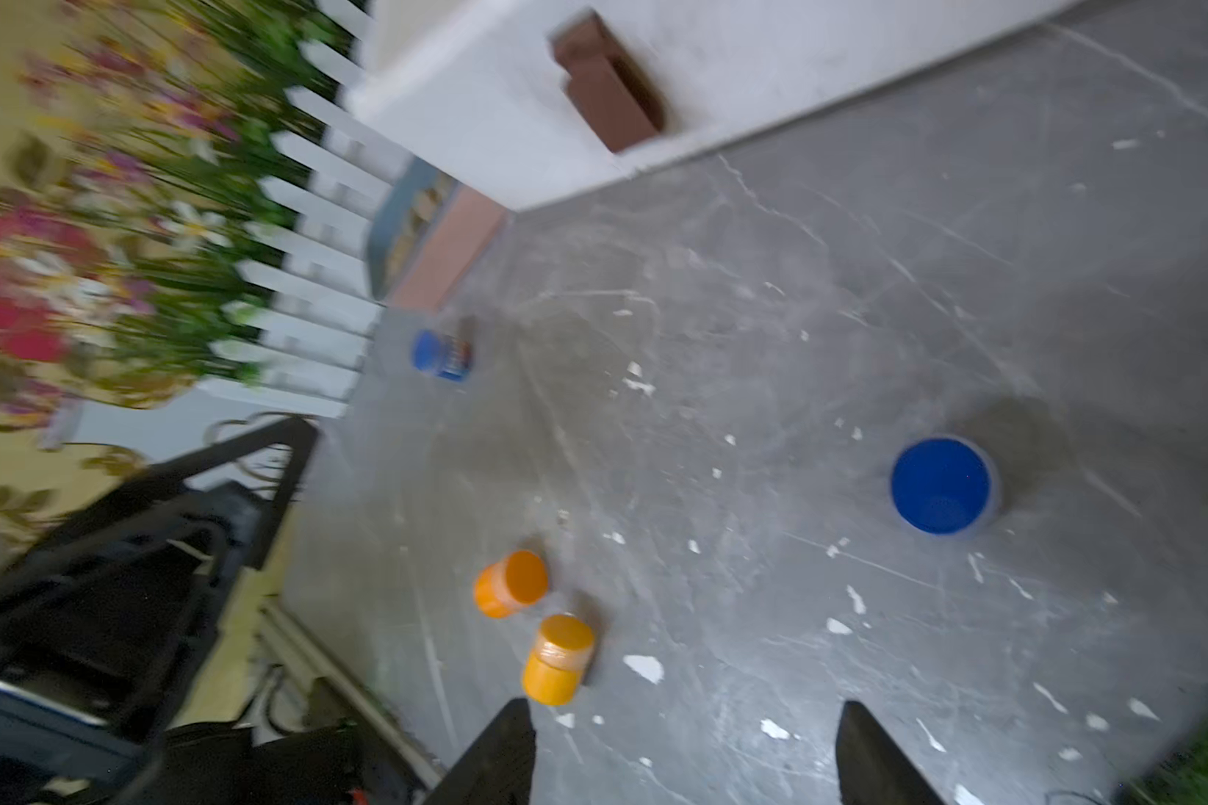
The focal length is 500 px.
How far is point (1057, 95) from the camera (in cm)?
19.9
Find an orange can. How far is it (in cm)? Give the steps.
Pixel: (510, 585)
Edges: (475, 602), (545, 567)
Size in pixels = √((545 - 475)² + (602 - 567)²) = 78 px
Actual size ≈ 4.9 cm
Distance = focal length × actual size / size in pixels = 500 × 4.9 / 78 = 31.4 cm
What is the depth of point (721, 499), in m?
0.255
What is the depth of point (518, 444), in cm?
35.9
